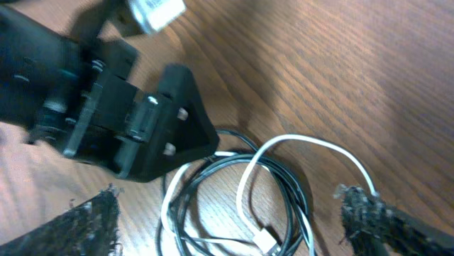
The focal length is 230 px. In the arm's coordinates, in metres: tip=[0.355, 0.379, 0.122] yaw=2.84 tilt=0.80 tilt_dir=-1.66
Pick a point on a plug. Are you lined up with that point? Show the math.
Plug: at (264, 240)
Where the gripper would land if lowered vertically: (253, 210)
Gap right in the image ≈ 0.008 m
Gap up in the image ≈ -0.024 m
Image right, in the arm's axes = (cos(yaw), sin(yaw)) = (cos(2.84), sin(2.84)) = (-0.955, 0.297)
Image up, in the arm's axes = (-sin(yaw), cos(yaw)) = (-0.297, -0.955)
Move = gap right × image right + gap up × image up = 0.008 × (-0.955, 0.297) + (-0.024) × (-0.297, -0.955) = (-0.001, 0.025) m
Goal = tip + move = (0.355, 0.379) + (-0.001, 0.025) = (0.354, 0.404) m
Distance to move = √((-0.001)² + 0.025²) = 0.025 m
Lined up (within 0.02 m)? 0.025 ≥ 0.02, so no
